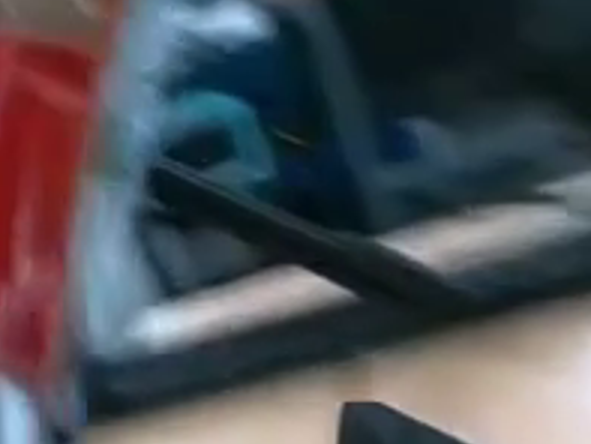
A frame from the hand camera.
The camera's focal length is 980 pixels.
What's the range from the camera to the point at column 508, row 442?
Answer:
43.6 centimetres
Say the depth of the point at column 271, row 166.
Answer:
252.5 centimetres
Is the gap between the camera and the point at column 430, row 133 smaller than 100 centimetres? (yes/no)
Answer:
No
